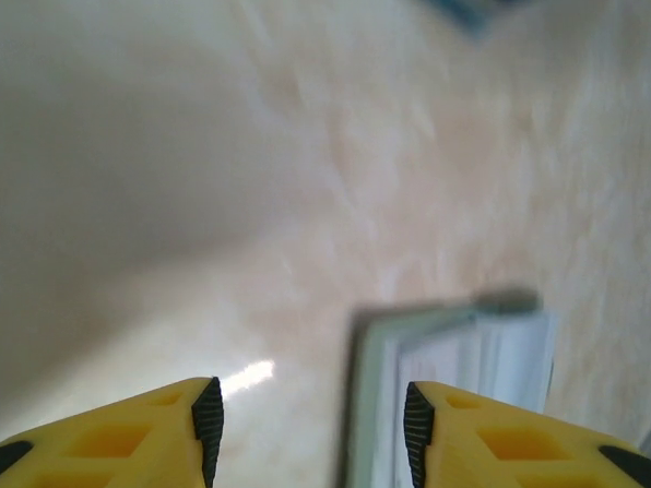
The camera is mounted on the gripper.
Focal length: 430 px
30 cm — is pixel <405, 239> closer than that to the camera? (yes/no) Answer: Yes
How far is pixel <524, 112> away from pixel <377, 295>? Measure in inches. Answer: Approx. 5.3 in
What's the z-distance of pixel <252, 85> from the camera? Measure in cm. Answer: Approx. 12.1 cm
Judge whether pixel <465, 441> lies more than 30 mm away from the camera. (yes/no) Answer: Yes
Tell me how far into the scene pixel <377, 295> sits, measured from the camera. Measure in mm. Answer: Approx. 167 mm
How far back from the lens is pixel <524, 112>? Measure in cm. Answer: Approx. 22.4 cm
